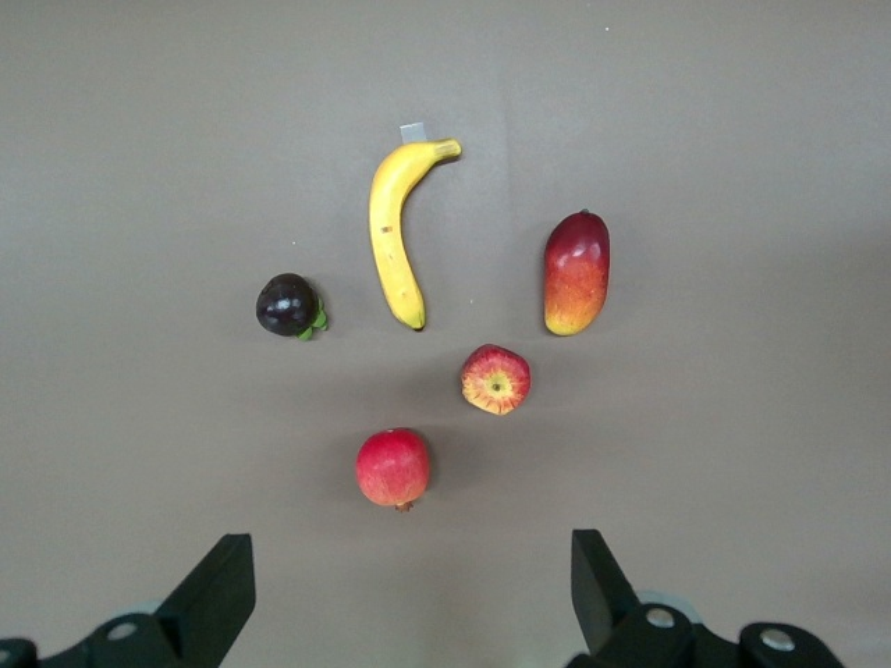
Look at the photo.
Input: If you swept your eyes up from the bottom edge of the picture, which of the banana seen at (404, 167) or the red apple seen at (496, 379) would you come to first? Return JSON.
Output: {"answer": "the red apple"}
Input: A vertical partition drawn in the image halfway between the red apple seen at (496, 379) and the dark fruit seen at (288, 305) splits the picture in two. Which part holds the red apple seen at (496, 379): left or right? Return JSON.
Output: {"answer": "right"}
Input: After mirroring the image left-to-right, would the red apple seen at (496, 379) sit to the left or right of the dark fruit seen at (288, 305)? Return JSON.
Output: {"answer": "left"}
